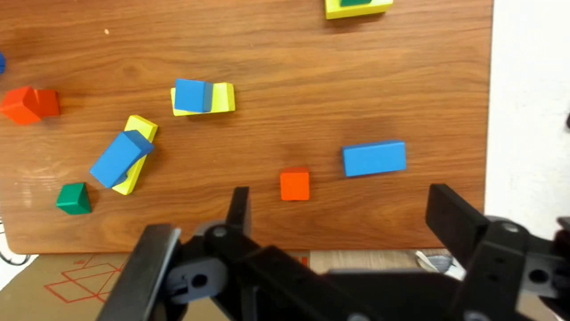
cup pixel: No cup in view.
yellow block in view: 1.
